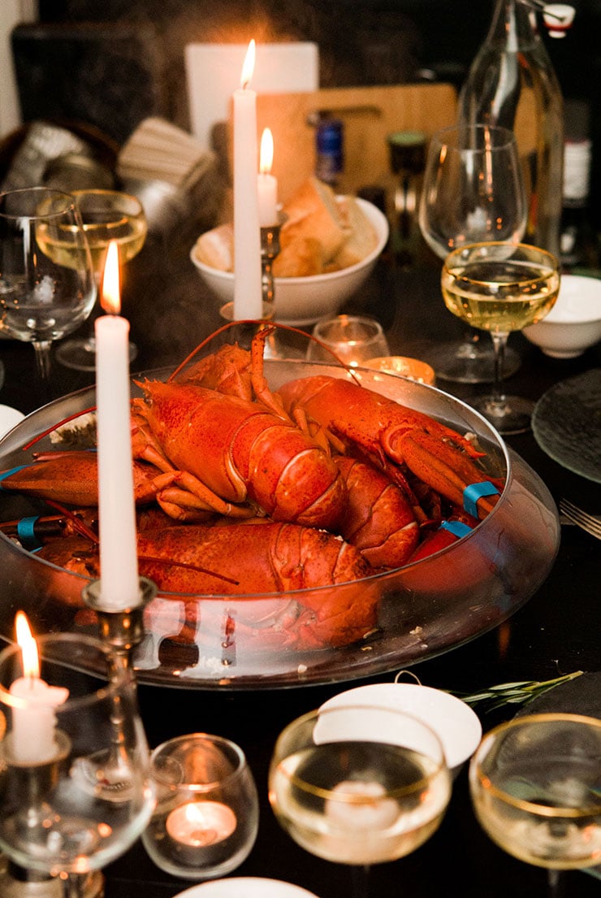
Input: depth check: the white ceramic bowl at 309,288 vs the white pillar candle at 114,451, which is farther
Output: the white ceramic bowl
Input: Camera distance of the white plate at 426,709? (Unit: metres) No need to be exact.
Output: around 1.02 m
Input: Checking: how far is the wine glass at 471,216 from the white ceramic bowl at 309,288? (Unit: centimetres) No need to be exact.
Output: around 16 cm
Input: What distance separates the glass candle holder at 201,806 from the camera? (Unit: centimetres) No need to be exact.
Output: around 93 cm
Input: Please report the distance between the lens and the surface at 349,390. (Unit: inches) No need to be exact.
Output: around 50 in
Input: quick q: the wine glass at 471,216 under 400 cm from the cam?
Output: yes
